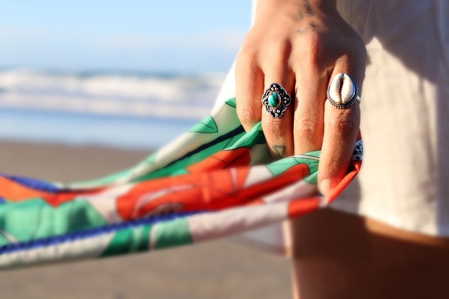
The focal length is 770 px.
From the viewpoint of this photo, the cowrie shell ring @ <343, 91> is nineteen inches away.
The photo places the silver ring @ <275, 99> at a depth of nineteen inches.
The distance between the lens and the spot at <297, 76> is nineteen inches.
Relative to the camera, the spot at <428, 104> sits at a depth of twenty-five inches.
